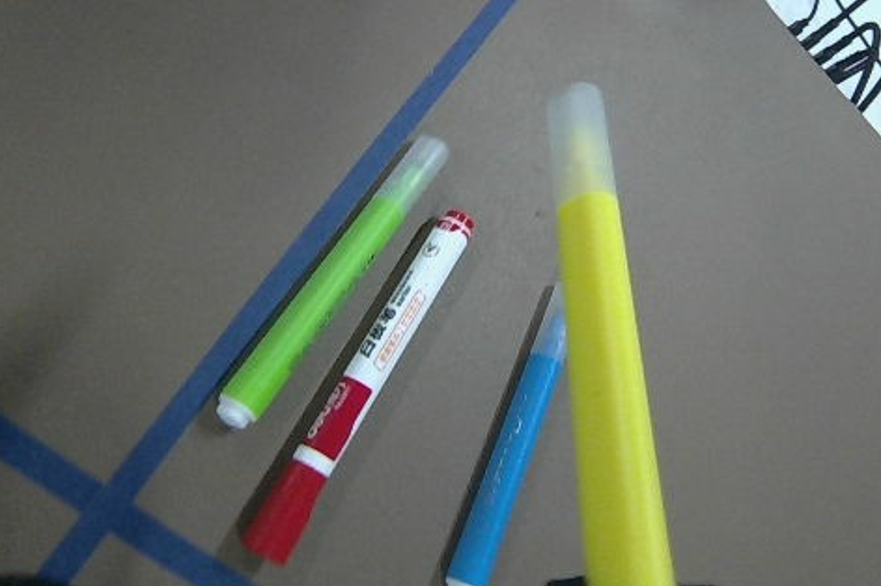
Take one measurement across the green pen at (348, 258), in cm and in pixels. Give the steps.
True size ≈ 13.5 cm
Endpoints: (226, 422), (438, 140)
Size in pixels = √((438 - 226)² + (422 - 140)²) = 353 px
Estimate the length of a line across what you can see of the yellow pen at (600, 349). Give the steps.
True size ≈ 1.4 cm
Endpoints: (567, 352), (638, 346)
Size in pixels = √((638 - 567)² + (352 - 346)²) = 71 px
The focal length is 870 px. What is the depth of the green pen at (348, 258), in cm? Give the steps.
Depth = focal length · true size / size in pixels = 870 · 13.5 / 353 = 33.3 cm
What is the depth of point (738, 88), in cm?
49.4
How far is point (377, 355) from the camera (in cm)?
32.7
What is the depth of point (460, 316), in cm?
36.4
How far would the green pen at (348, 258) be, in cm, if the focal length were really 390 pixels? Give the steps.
Depth = focal length · true size / size in pixels = 390 · 13.5 / 353 = 14.9 cm
